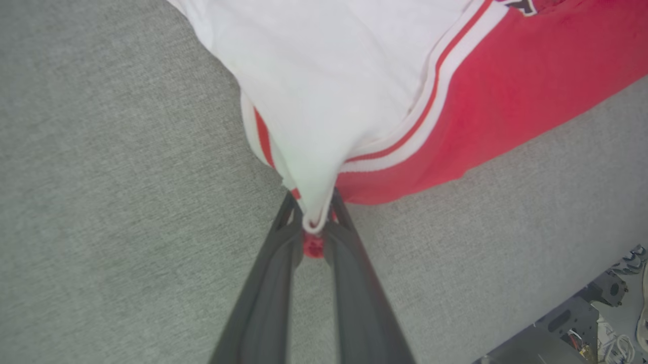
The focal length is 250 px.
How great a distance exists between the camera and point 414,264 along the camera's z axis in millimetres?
151

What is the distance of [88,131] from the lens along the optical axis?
0.394 feet

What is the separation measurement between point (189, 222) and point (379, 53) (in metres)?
0.133

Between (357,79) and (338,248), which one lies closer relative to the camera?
(338,248)

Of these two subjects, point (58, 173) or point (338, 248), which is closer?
point (338, 248)

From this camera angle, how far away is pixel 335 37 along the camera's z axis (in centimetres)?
12.5

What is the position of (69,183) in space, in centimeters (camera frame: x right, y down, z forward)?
(-12.8, 0.6, 11.9)

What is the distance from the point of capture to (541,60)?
5.71 inches

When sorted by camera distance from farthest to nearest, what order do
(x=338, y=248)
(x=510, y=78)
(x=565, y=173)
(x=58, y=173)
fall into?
1. (x=565, y=173)
2. (x=510, y=78)
3. (x=58, y=173)
4. (x=338, y=248)

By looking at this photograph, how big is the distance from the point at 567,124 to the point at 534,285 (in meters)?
0.118

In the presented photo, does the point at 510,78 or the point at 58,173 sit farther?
the point at 510,78

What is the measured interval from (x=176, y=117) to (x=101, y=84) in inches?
1.61

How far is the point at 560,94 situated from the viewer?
148 millimetres

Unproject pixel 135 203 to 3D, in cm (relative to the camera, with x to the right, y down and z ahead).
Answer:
(-9.5, 1.6, 12.3)

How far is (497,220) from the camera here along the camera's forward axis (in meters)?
0.159

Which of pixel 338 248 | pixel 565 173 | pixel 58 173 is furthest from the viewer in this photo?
pixel 565 173

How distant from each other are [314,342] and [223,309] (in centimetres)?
5.7

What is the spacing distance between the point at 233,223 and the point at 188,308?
5.2 centimetres

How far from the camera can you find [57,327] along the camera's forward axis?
0.392 feet

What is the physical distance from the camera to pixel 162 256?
0.412ft

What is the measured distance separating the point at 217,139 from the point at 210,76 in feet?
0.107

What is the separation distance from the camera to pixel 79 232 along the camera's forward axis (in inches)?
4.72

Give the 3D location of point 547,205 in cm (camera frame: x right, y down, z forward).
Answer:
(15.6, 2.3, 16.7)
